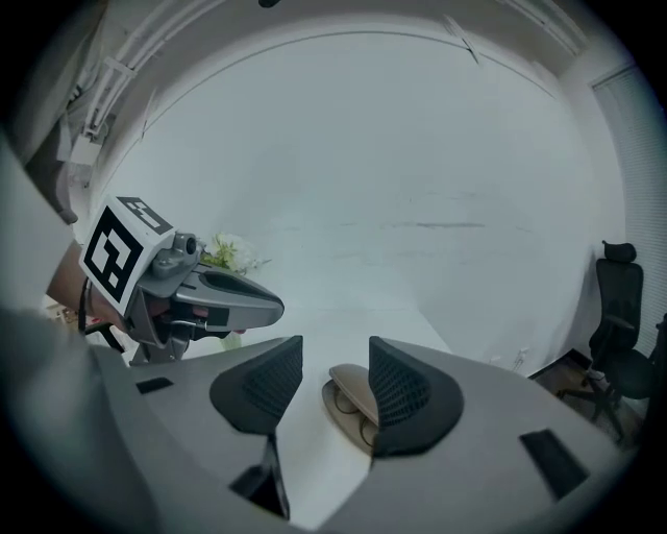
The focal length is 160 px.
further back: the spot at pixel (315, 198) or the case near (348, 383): spot at pixel (315, 198)
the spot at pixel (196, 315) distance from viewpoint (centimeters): 11.3
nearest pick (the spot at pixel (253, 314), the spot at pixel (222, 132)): spot at pixel (253, 314)
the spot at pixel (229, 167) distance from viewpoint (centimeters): 52.2
